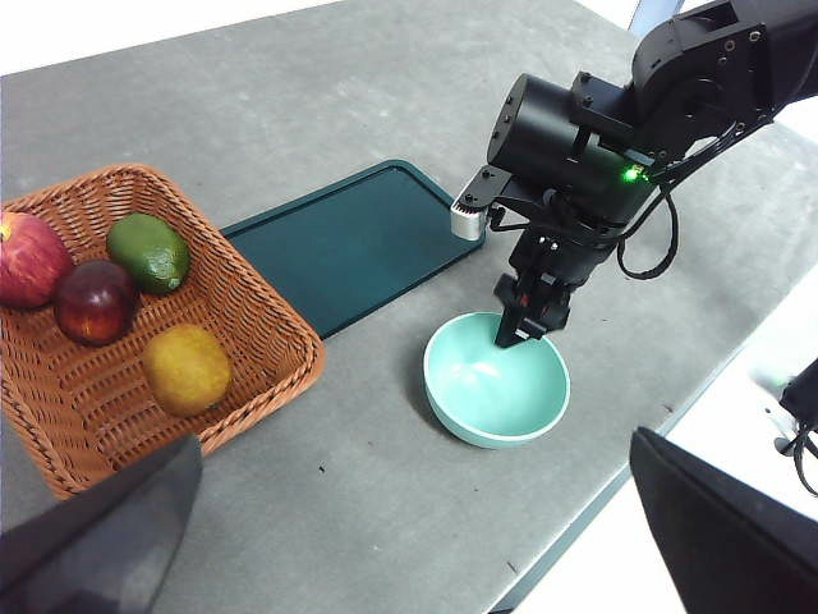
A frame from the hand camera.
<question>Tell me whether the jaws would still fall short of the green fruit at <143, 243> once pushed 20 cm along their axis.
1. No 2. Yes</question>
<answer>2</answer>
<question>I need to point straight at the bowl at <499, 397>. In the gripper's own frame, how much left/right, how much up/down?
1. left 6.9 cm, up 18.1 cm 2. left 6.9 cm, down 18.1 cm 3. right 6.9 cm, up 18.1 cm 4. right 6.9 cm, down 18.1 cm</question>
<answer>4</answer>
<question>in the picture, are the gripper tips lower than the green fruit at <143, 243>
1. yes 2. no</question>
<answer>1</answer>
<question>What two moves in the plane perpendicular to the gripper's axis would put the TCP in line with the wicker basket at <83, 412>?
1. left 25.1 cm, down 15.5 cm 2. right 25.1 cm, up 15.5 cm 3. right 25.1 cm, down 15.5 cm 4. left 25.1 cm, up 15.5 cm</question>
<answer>1</answer>
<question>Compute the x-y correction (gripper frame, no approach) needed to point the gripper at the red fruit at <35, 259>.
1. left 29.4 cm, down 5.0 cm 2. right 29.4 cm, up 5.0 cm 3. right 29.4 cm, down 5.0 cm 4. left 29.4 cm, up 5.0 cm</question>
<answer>1</answer>
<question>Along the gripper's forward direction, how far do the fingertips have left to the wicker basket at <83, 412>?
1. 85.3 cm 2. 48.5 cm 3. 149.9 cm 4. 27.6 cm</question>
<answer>4</answer>
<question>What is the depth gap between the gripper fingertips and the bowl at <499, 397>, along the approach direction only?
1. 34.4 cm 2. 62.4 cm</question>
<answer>1</answer>
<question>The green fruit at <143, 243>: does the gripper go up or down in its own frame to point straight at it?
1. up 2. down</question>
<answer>2</answer>
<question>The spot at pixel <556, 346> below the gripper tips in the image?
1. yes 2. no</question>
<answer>2</answer>
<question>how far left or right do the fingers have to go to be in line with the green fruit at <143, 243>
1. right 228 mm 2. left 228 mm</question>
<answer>2</answer>
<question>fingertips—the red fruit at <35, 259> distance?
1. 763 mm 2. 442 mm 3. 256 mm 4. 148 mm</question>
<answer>2</answer>
